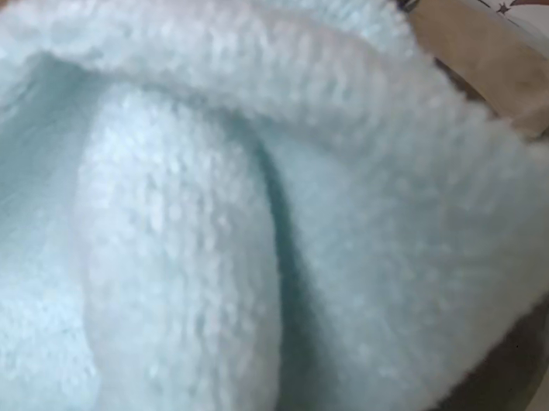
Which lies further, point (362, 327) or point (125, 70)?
point (362, 327)

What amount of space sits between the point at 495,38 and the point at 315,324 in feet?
1.812

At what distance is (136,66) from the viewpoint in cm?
5.7

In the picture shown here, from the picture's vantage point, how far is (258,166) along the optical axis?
0.227ft

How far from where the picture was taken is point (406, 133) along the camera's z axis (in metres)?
0.065

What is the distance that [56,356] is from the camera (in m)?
0.077

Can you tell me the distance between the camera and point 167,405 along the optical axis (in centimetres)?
6.4

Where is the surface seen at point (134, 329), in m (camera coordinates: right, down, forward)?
(-0.017, 0.014, 0.064)

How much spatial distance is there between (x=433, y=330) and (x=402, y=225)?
0.053 ft

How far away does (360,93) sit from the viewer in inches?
2.48

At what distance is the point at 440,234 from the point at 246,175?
0.026m

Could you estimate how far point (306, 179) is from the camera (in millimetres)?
70

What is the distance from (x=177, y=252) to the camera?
6.3 cm

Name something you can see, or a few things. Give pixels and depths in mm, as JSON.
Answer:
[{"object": "light blue cloth", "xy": [174, 182], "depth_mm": 63}]

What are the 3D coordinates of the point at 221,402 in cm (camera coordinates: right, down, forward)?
(-0.7, 2.1, 6.4)
